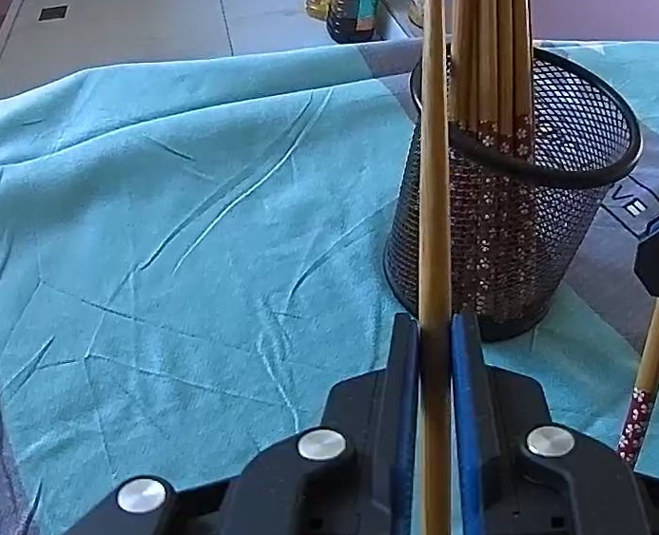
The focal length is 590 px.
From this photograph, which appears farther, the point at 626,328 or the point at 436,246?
the point at 626,328

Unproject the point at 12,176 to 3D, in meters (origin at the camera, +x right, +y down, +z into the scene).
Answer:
(-0.164, -0.040, 0.266)

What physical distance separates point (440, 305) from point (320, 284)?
138 millimetres

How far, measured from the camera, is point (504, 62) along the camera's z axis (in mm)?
212

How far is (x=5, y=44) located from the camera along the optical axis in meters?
1.633

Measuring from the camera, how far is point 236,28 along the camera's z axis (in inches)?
70.65

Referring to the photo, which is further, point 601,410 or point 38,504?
point 601,410

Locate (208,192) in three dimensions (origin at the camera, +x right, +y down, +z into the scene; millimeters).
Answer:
(-60, -36, 285)

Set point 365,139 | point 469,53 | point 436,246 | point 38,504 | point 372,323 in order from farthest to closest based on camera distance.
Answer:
point 365,139 → point 372,323 → point 469,53 → point 38,504 → point 436,246

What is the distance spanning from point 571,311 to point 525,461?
19.8cm

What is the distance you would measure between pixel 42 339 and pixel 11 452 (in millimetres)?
51

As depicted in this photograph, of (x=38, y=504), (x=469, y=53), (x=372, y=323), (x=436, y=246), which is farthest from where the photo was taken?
(x=372, y=323)

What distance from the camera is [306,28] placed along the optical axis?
1.829 metres

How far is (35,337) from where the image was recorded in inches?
8.80

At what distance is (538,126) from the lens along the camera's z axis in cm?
24.2

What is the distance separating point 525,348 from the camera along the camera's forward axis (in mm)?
242

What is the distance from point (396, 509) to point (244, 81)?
0.301 meters

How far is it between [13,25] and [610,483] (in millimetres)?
2179

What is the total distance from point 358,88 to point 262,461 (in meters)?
0.298

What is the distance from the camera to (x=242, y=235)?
0.890 ft

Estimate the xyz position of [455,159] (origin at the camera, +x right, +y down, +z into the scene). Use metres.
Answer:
(0.041, -0.035, 0.186)

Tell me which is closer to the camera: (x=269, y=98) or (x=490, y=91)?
(x=490, y=91)

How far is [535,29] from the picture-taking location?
1.023m
